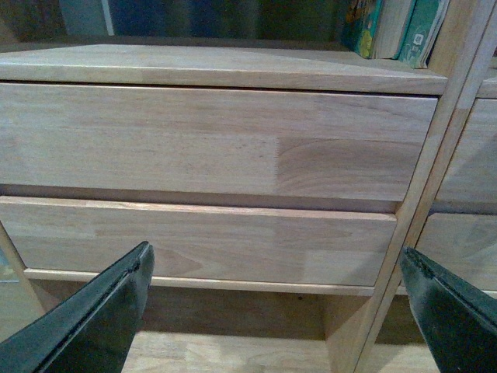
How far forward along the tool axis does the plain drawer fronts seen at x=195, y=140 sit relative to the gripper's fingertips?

26.5 centimeters from the fingertips.

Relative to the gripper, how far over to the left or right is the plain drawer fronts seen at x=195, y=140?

7.0 centimeters left.

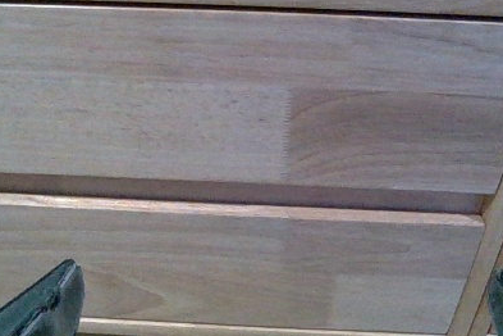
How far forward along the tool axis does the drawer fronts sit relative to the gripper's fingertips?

26.5 centimeters from the fingertips.

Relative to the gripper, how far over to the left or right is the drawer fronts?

4.3 centimeters left.

